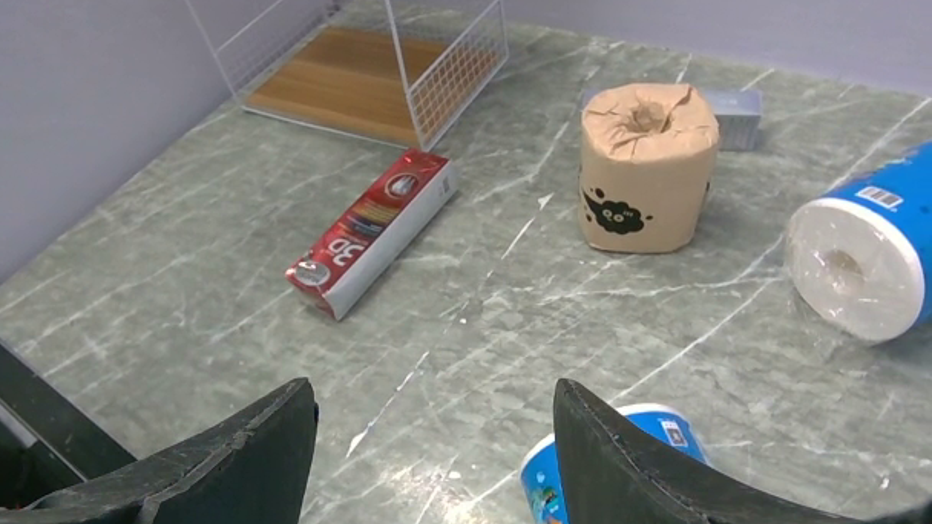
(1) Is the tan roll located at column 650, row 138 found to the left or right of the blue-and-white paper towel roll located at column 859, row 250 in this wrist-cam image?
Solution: Left.
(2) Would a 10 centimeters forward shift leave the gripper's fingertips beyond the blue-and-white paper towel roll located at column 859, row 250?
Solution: No.
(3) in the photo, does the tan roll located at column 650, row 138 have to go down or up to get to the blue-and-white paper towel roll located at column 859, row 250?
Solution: Down.
